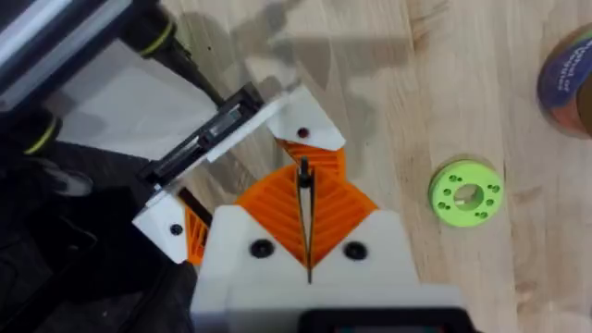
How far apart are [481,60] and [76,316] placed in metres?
1.930

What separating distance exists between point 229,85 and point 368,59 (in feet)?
0.559

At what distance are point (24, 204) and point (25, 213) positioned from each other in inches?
1.55

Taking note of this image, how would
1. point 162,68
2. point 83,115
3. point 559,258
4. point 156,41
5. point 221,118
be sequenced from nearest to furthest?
point 156,41, point 83,115, point 162,68, point 221,118, point 559,258

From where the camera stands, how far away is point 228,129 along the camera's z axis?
0.769ft

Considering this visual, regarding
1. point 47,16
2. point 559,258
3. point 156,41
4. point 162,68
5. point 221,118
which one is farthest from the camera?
point 559,258

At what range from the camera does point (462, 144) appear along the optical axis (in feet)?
1.413

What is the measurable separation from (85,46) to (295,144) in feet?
0.522

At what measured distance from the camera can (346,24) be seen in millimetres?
391

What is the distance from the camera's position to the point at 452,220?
1.443 ft

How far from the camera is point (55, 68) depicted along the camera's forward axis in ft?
0.393

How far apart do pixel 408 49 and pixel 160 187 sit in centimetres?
31.1

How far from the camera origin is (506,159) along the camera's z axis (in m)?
0.436

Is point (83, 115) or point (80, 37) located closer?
point (80, 37)

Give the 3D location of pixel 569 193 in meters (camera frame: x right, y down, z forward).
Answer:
(0.357, 0.043, 0.448)

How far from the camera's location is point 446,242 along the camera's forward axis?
1.555 ft

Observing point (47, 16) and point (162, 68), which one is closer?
point (47, 16)

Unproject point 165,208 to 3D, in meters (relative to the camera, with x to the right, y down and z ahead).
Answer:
(-0.106, 0.037, 0.266)

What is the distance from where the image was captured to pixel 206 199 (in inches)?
18.27

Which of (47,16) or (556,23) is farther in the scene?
(556,23)

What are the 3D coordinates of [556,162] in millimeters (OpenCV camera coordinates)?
(330, 1, 435)

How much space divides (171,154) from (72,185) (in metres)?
1.406

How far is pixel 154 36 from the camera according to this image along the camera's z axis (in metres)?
0.129
